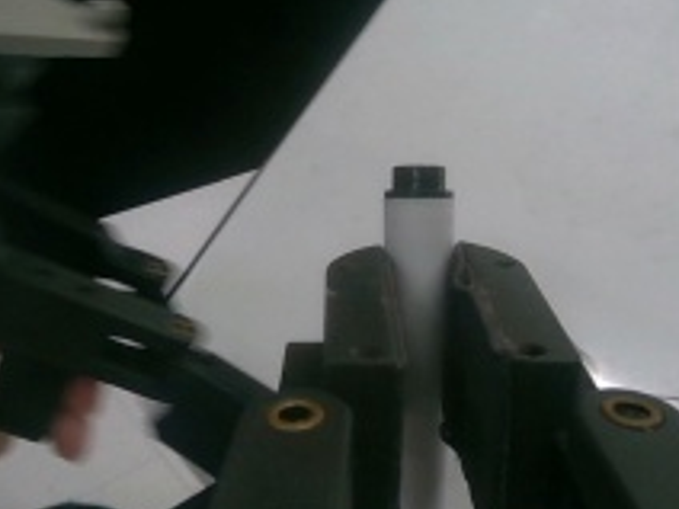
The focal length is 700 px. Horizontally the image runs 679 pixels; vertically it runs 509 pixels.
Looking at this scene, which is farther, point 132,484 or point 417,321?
point 132,484

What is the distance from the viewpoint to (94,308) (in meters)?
0.159

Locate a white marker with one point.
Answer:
[417, 225]

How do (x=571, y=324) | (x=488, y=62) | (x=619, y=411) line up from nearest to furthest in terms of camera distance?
(x=619, y=411) < (x=571, y=324) < (x=488, y=62)

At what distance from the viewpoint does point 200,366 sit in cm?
17.1

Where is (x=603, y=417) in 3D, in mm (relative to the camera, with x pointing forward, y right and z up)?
(69, 27, -16)

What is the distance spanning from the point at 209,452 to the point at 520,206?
150mm

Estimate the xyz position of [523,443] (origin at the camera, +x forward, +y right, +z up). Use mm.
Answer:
(75, 20, -21)

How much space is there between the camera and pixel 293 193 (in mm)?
336

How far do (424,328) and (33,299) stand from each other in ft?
0.321

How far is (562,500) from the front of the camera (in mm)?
75

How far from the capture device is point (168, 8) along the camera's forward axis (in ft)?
1.973

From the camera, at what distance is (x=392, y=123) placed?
0.320m

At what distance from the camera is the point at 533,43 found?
0.295 metres

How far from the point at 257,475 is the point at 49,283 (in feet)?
0.375

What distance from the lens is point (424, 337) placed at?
10.2cm

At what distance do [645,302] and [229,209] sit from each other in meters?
0.211

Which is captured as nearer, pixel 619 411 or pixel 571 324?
pixel 619 411
